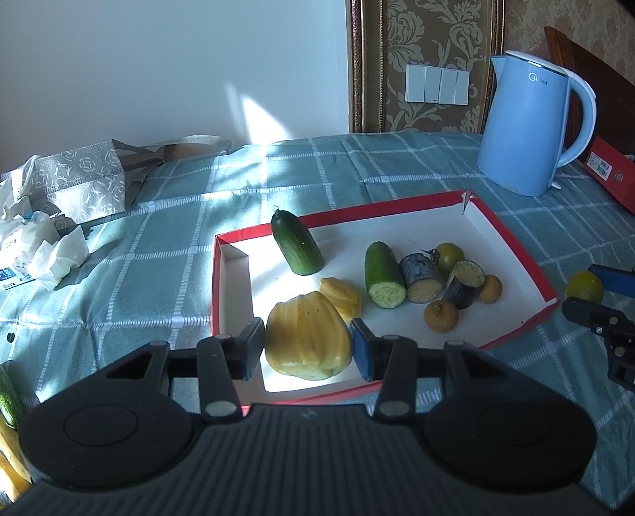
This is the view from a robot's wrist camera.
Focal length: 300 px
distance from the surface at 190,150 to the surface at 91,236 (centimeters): 28.7
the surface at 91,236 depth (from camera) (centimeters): 36.6
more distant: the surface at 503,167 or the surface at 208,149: surface at 208,149
